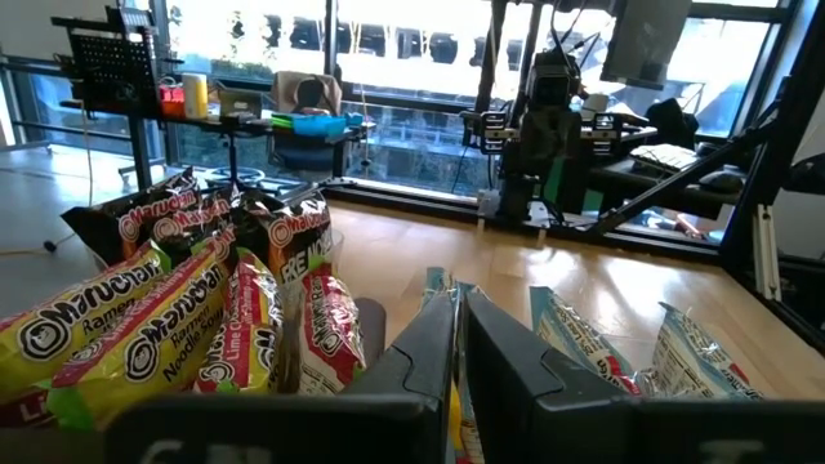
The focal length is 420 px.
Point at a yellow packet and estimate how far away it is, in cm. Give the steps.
Location: (138, 362)
Endpoints: (67, 425), (224, 290)
Apparent size = √((224 - 67)² + (425 - 290)²) = 207 px
Real size ≈ 10.6 cm
Distance = focal length × real size / apparent size = 420 × 10.6 / 207 = 21.5 cm
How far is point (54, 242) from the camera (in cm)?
241.9
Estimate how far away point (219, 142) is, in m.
3.595
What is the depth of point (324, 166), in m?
2.745
